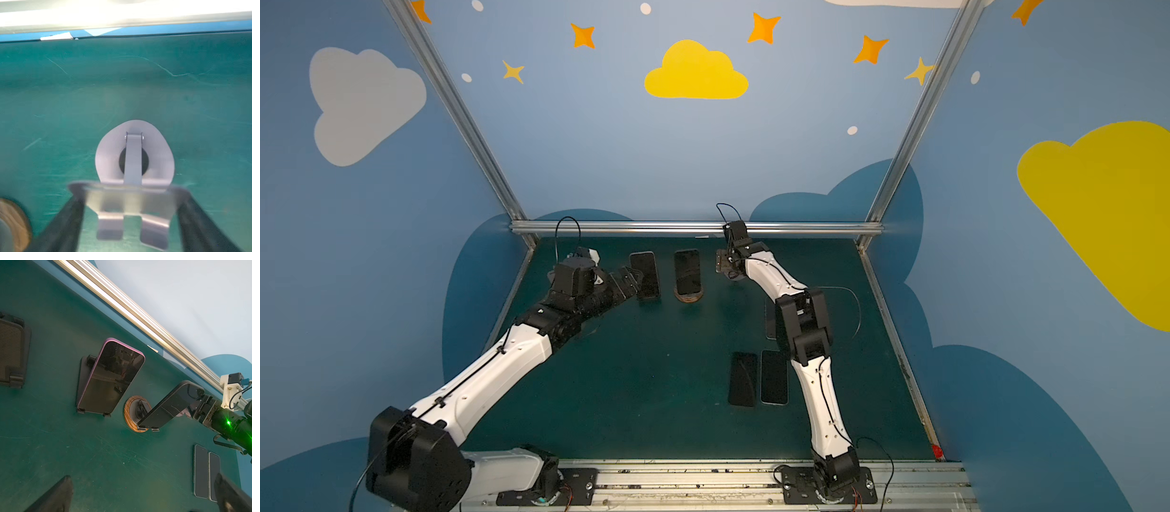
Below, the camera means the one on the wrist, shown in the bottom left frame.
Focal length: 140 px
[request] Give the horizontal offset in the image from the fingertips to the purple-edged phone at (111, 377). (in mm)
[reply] Maybe 52 mm left.
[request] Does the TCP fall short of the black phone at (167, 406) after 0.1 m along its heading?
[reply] Yes.
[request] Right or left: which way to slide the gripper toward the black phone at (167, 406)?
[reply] Pretty sure it's right.
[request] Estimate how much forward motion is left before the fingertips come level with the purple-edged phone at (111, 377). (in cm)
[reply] Roughly 16.7 cm.
